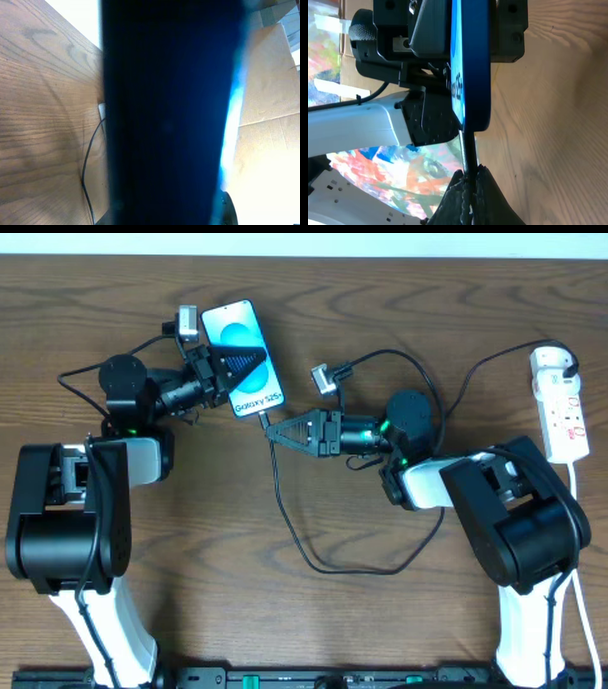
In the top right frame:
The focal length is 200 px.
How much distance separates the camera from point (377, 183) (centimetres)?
Roughly 108.2 centimetres
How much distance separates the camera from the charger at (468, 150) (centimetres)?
Roughly 8.9 centimetres
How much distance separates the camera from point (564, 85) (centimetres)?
Roughly 29.8 centimetres
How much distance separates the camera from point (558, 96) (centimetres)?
Roughly 30.7 centimetres
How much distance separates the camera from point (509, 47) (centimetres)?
Roughly 13.4 centimetres
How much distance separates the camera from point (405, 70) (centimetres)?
Roughly 21.7 centimetres
